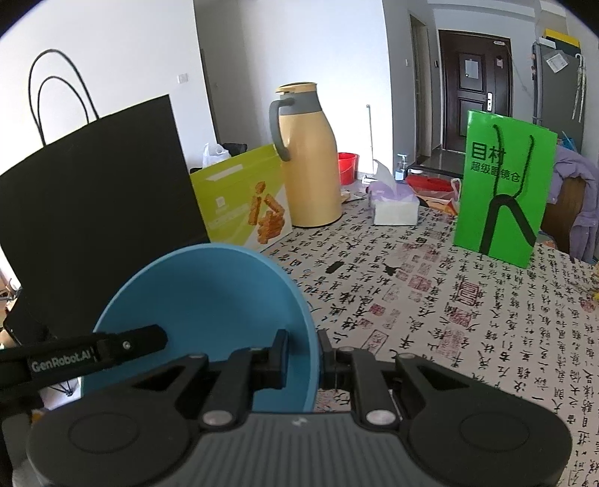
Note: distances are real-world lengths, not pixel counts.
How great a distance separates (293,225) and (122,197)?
16.50 inches

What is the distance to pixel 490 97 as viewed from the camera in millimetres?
3046

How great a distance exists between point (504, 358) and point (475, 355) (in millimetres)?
49

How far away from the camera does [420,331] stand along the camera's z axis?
0.366m

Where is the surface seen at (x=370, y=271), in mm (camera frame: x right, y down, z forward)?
(125, 2, 490)

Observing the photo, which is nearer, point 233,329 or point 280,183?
point 233,329

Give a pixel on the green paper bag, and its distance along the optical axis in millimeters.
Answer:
(502, 184), 394 millimeters

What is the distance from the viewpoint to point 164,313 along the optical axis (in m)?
0.169

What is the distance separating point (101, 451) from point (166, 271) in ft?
0.451

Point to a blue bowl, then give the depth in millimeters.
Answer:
(210,307), 176 millimeters

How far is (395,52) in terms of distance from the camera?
207.7 centimetres

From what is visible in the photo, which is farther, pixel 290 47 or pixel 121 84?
pixel 290 47

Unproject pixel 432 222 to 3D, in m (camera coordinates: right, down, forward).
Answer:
(0.316, -0.114, 0.606)

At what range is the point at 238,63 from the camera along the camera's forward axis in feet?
9.907

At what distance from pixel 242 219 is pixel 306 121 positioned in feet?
0.789

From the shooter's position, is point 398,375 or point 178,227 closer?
point 398,375

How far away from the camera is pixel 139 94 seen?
177.9cm

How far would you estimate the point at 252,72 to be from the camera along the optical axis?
2.998 meters

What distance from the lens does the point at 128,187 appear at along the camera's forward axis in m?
0.273
